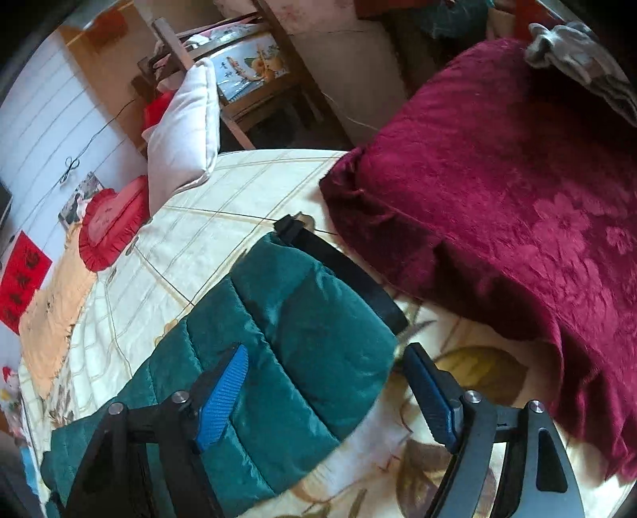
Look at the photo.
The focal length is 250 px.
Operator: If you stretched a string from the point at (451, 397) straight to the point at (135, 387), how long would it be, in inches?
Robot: I'd say 8.6 in.
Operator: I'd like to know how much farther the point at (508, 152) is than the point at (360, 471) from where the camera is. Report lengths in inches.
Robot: Looks like 1.5 in.
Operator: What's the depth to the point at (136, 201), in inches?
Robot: Estimated at 22.6 in.
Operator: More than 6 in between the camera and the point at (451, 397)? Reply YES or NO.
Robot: NO
